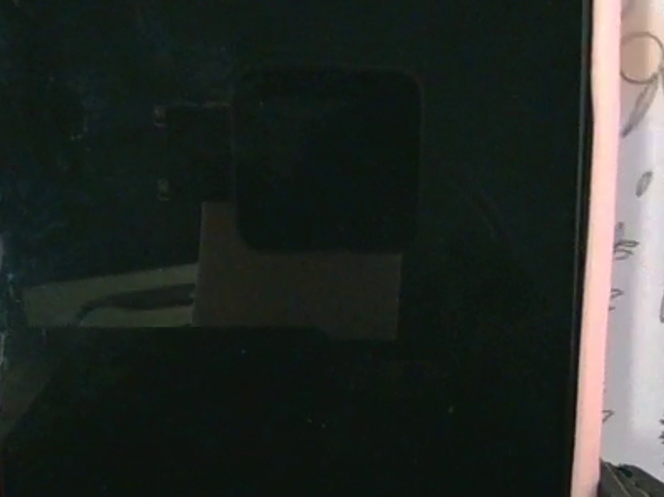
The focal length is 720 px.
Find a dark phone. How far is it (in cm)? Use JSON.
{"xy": [282, 34], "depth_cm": 8.4}
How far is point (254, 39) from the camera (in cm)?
8.4
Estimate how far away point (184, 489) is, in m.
0.090
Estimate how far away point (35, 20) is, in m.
0.085
